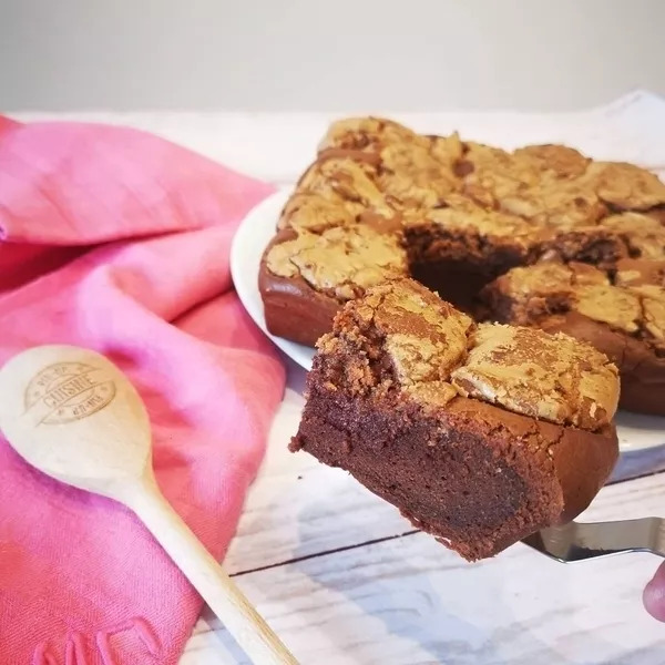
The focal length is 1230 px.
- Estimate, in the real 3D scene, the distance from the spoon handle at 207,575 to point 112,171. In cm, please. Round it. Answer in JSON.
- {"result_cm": 21}
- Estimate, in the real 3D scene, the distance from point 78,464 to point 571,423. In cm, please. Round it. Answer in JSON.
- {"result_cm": 15}
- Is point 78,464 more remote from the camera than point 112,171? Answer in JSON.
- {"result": false}
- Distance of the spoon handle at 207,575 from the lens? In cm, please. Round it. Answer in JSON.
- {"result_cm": 37}
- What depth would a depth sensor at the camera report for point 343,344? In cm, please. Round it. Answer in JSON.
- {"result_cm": 36}
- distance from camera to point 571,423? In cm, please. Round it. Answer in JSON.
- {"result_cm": 35}
